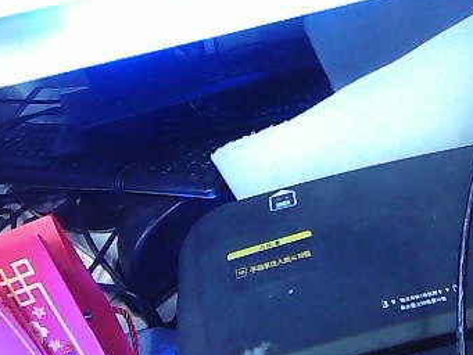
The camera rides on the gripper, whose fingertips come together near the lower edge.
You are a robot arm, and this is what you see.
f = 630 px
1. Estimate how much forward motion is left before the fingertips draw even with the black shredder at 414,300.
234 mm from the fingertips.
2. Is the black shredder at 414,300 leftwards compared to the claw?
nope
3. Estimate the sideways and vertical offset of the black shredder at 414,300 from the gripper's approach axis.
It's 74 mm right and 255 mm down in the gripper's frame.
